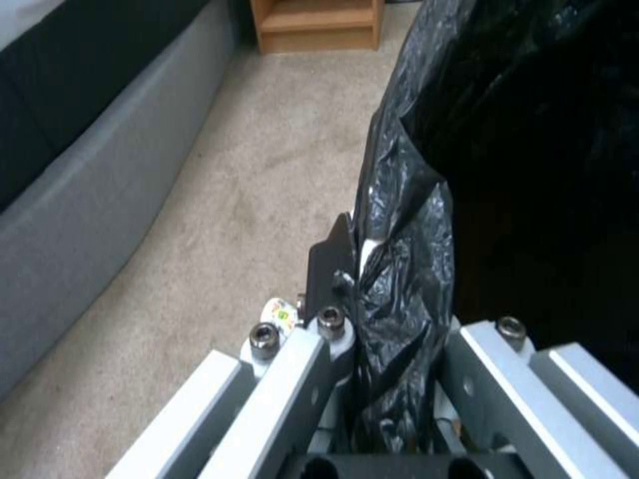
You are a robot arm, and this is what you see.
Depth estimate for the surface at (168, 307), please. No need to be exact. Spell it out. Fifty-seven centimetres.
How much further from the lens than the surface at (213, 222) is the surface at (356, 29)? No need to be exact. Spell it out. Thirty-three centimetres.
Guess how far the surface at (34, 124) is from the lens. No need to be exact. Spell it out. Forty-eight centimetres.
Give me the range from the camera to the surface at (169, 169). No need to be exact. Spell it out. Seventy-five centimetres.
